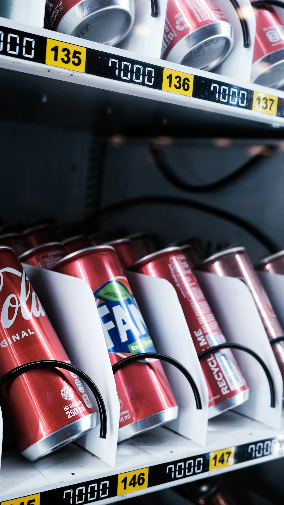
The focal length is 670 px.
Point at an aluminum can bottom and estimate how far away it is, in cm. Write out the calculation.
Pixel: (60, 438)
Edges: (24, 457), (96, 417)
Apparent span = √((96 − 24)² + (457 − 417)²) = 82 px
Real span ≈ 5.3 cm
Depth = focal length × real span ÷ apparent span = 670 × 5.3 ÷ 82 = 43.3 cm
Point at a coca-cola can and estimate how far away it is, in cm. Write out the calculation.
Pixel: (124, 341)
Edges: (91, 248), (156, 425)
Apparent span = √((156 − 91)² + (425 − 248)²) = 189 px
Real span ≈ 13.5 cm
Depth = focal length × real span ÷ apparent span = 670 × 13.5 ÷ 189 = 47.9 cm
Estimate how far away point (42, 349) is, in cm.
44.7
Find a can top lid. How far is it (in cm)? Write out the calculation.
Pixel: (82, 251)
Edges: (51, 268), (110, 245)
Apparent span = √((110 − 51)² + (268 − 245)²) = 63 px
Real span ≈ 4.6 cm
Depth = focal length × real span ÷ apparent span = 670 × 4.6 ÷ 63 = 48.9 cm
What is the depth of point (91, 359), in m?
0.47
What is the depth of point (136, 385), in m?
0.47
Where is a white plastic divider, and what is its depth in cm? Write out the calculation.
Pixel: (81, 345)
Edges: (56, 272), (113, 466)
Apparent span = √((113 − 56)² + (466 − 272)²) = 202 px
Real span ≈ 14.2 cm
Depth = focal length × real span ÷ apparent span = 670 × 14.2 ÷ 202 = 47.1 cm
